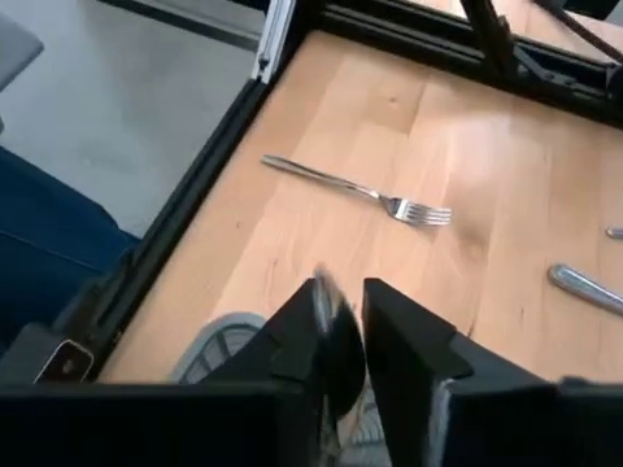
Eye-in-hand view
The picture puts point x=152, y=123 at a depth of 148.1 centimeters.
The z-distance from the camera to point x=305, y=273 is 33.0 centimeters.
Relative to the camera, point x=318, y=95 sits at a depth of 43.2 centimeters.
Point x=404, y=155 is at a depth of 40.3 centimeters.
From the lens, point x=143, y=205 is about 130.9 centimeters away.
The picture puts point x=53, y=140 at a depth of 140.3 centimeters.
